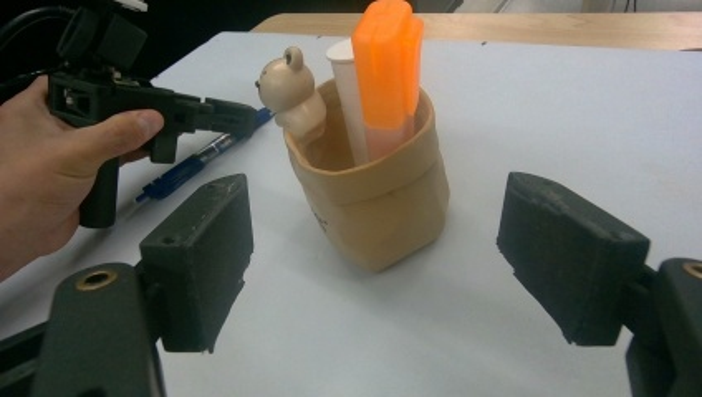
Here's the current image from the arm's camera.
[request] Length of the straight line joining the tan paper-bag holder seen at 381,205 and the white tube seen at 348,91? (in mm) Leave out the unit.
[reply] 56
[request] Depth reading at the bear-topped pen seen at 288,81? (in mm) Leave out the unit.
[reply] 157
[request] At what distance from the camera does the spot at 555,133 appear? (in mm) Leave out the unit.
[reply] 228
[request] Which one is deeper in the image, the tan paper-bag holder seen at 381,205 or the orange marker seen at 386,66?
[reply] tan paper-bag holder
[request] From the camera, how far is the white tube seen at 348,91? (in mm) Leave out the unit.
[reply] 166
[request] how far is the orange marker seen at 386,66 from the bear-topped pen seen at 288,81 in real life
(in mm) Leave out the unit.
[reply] 59
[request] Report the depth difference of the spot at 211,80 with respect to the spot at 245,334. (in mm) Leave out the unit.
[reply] 241
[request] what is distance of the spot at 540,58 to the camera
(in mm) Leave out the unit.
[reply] 285
